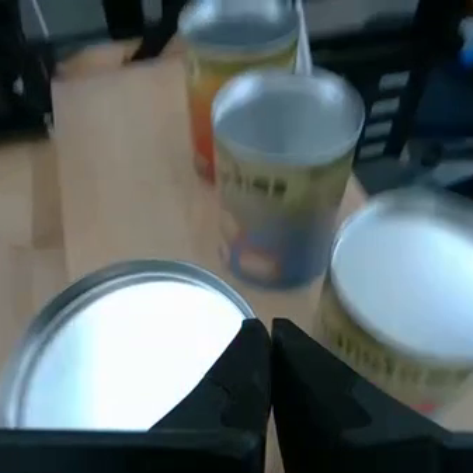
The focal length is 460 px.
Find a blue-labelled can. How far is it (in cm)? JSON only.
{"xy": [289, 117], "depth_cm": 21.3}
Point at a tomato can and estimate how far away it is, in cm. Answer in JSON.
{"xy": [432, 302], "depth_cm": 15.1}
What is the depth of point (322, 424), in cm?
6.5
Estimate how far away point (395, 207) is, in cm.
17.5
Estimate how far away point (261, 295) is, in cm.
26.4
